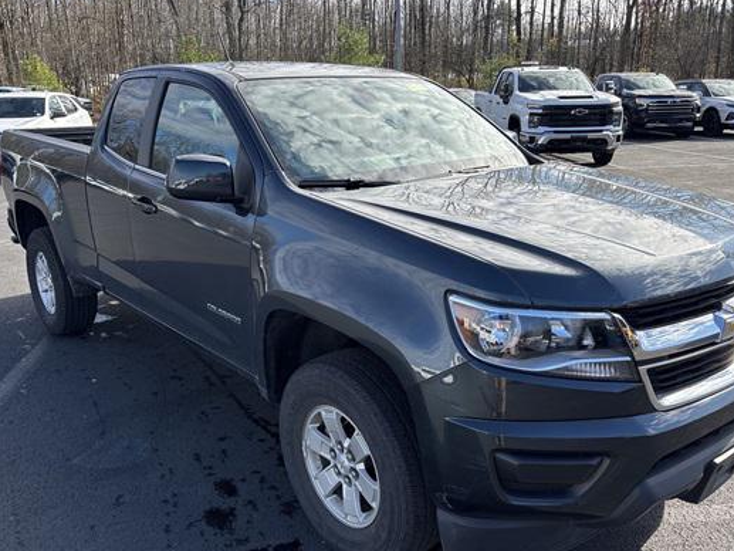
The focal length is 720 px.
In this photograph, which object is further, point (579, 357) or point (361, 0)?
point (361, 0)

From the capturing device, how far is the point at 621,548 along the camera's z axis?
2.88 m

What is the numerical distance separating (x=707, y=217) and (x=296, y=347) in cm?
175

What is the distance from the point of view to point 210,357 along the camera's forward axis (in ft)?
11.8

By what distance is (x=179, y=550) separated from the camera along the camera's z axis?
2.90 metres

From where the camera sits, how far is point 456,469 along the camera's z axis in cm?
223

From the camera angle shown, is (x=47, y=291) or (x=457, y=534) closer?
(x=457, y=534)

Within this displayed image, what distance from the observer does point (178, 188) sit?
3.04 meters

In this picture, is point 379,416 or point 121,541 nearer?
point 379,416

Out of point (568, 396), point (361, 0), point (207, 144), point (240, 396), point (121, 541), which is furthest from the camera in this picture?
point (361, 0)

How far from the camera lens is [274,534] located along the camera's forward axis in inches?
118

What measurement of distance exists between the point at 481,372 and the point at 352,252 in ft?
2.24

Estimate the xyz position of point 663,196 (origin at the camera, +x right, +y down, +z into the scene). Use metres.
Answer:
(1.30, -0.35, 3.18)

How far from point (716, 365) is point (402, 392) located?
105 centimetres

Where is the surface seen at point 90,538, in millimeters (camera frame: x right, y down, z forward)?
(-1146, 1090, 2975)

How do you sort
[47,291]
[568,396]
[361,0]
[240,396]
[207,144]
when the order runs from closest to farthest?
[568,396], [207,144], [240,396], [47,291], [361,0]

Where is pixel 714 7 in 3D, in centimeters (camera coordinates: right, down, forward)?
(1979, -1523, 4132)

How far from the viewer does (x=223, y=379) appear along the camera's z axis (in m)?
4.58

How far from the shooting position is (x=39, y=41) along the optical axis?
39.8 metres

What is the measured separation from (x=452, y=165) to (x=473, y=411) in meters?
1.71

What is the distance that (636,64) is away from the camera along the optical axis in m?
39.3

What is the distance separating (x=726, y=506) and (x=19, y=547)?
2998mm

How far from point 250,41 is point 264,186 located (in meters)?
43.0
